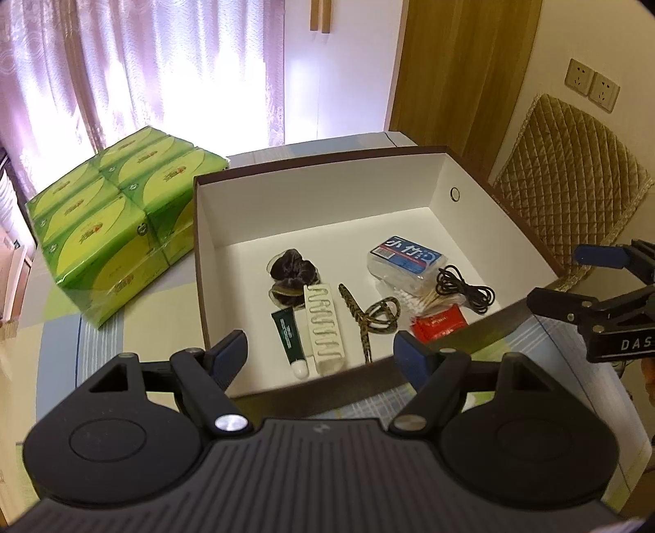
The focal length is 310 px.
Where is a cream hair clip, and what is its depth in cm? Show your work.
Position in the image: (325, 333)
Opposite edges: (308, 332), (339, 325)
Apparent size = √((339 − 308)² + (332 − 325)²) = 32 px
Actual size ≈ 3.0 cm
Distance from the camera = focal length × actual size / apparent size = 310 × 3.0 / 32 = 29.1 cm
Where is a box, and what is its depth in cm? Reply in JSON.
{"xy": [482, 213], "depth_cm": 35.4}
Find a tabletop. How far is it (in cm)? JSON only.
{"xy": [102, 340], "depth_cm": 29.0}
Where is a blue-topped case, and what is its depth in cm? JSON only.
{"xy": [403, 260], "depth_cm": 33.7}
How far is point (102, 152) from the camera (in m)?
0.387
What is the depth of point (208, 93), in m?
1.140
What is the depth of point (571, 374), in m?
0.280
